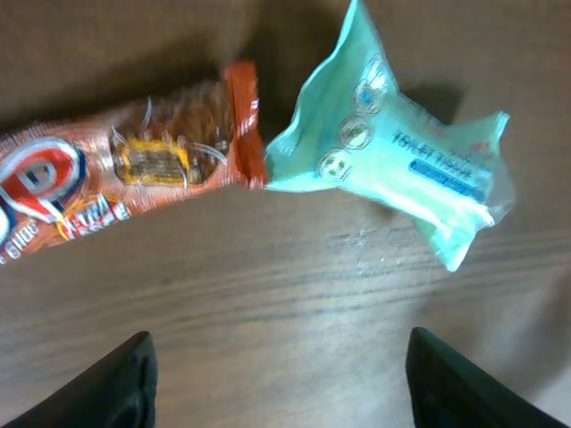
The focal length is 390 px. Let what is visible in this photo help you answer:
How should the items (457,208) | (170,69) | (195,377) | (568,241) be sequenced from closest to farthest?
(170,69) < (457,208) < (195,377) < (568,241)

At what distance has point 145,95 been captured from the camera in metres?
0.162

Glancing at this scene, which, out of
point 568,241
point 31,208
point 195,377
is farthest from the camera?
point 568,241

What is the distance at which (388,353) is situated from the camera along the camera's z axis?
0.827 feet

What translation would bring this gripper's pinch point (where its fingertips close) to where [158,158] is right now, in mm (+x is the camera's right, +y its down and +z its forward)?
(-48, -55, 53)

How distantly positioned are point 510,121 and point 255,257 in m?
0.171

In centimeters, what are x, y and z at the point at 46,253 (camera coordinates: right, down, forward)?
(-10.4, 1.7, 16.8)

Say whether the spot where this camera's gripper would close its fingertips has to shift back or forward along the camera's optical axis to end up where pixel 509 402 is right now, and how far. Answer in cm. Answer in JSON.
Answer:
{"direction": "back", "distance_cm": 3.1}

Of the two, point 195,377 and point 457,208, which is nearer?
point 457,208

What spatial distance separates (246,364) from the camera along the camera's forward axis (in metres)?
0.218

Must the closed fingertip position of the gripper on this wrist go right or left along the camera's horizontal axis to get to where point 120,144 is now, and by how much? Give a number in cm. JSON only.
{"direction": "left", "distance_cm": 6.2}

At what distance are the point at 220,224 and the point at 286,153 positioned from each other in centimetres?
5.4

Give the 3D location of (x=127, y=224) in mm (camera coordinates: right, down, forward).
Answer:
(-72, 5, 175)

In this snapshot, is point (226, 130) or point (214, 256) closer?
point (226, 130)

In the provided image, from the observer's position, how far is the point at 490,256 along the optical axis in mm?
256

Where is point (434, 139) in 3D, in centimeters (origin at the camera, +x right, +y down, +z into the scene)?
(6.6, -3.3, 17.1)

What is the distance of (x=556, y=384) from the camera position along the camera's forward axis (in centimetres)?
33.0

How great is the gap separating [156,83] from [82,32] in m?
0.032

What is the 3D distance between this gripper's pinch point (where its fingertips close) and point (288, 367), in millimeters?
145

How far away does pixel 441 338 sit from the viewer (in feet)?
0.867

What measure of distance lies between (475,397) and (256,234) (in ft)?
0.464

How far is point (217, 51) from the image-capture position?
166 mm

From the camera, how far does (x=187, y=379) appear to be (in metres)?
0.209

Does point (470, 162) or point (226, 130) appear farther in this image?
point (470, 162)

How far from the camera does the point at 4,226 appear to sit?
0.462 feet

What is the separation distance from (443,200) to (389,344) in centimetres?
11.5

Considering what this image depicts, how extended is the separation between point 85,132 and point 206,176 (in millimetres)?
48
